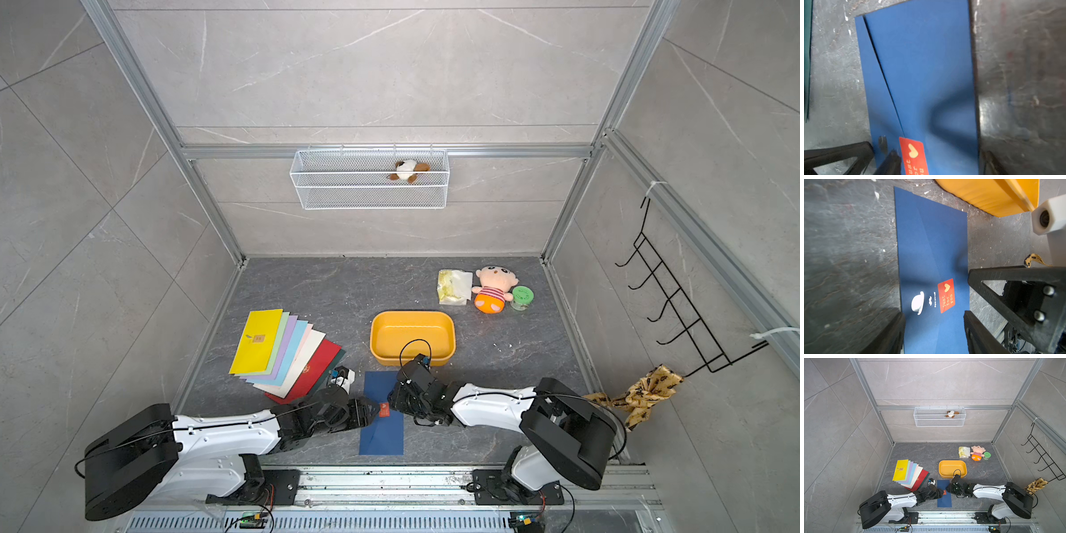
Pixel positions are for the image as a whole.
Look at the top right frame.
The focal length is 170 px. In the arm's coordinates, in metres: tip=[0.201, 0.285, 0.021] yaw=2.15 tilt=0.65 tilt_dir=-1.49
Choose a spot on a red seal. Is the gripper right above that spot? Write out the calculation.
Red seal: at (916, 165)
Where the gripper would land: (954, 146)
Offset right in the picture: about -0.034 m
Offset up in the picture: about -0.029 m
Picture right, in the arm's axes = (cos(yaw), sin(yaw)) = (cos(2.15), sin(2.15)) = (-0.547, 0.837)
Picture up, in the arm's axes = (-sin(yaw), cos(yaw)) = (-0.837, -0.547)
Move = offset right * picture right + offset up * picture up = -0.034 * (-0.547, 0.837) + (-0.029) * (-0.837, -0.547) = (0.043, -0.013) m
New position = tip + move = (0.201, 0.285) + (0.043, -0.013) = (0.244, 0.272) m
Distance to move = sqrt(0.043^2 + (-0.013)^2) = 0.045 m
Lined up (within 0.02 m)? 0.045 >= 0.02, so no
